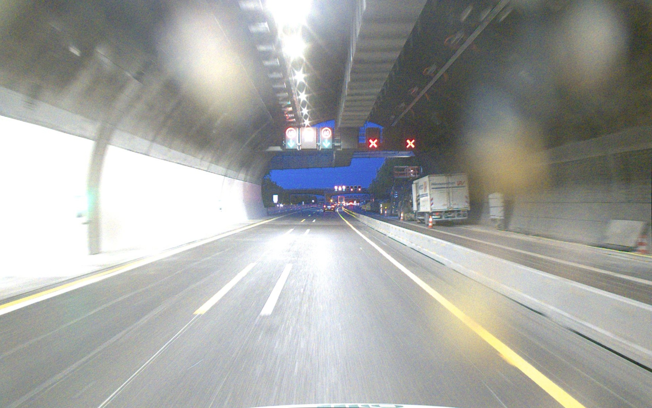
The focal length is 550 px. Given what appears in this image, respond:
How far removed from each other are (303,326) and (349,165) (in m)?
50.8

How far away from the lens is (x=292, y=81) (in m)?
27.3

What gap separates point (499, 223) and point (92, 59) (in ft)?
77.3

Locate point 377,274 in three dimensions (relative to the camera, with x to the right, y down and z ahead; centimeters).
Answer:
(100, 153, 1189)

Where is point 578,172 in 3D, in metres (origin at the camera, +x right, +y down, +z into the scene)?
(10.11, -1.09, 22.41)

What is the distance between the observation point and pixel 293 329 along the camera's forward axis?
656 cm

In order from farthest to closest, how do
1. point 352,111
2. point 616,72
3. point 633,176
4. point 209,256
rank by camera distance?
point 352,111 → point 633,176 → point 616,72 → point 209,256

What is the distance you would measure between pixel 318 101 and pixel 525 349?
3119 centimetres

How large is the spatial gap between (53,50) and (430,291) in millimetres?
8583

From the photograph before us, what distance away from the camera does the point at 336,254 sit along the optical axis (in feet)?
53.1

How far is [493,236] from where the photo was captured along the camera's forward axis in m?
25.1

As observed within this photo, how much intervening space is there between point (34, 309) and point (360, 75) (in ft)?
54.8

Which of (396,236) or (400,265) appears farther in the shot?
(396,236)

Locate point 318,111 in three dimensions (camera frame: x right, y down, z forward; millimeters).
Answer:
(-938, -6178, 39853)

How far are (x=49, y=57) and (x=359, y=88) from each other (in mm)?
15451

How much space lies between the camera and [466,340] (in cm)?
640

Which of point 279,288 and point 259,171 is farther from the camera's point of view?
point 259,171

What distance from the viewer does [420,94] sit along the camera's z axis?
30921 mm

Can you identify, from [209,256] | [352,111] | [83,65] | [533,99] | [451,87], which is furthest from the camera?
[352,111]

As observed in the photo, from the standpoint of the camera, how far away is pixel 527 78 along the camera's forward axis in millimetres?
20723

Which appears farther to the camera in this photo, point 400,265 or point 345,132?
point 345,132

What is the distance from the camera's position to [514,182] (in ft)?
98.0

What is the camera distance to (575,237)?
72.0 ft
